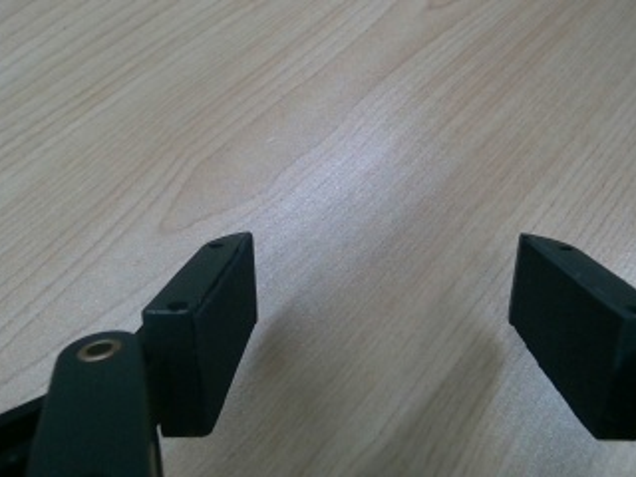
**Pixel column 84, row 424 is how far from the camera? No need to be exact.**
Approximately 5 cm.

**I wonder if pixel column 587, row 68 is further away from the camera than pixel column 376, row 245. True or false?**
True.

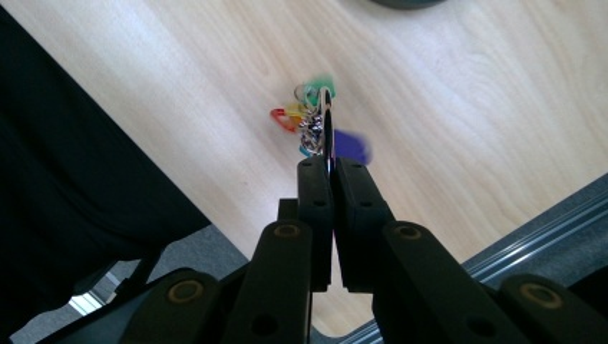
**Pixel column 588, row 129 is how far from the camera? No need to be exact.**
Approximately 29 cm.

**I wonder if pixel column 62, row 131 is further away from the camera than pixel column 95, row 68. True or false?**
True.

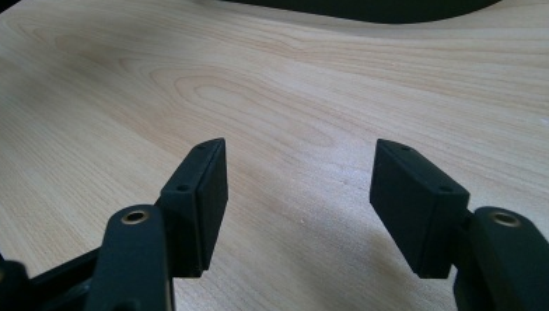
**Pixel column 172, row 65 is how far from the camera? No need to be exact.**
Approximately 22 cm.

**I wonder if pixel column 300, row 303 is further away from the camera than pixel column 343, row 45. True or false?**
False.

